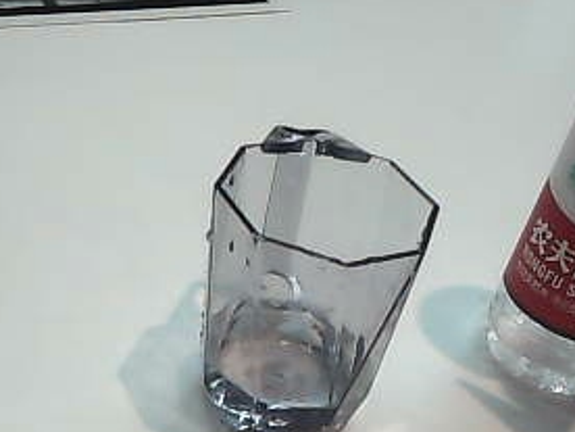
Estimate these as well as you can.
How far is the spot at pixel [273, 5] from where the picture was taken?
757 millimeters.
Need depth of the spot at pixel [490, 203] from the camera.
570 millimeters.
What's the range from the camera to the spot at pixel [288, 145]?
371 millimeters.
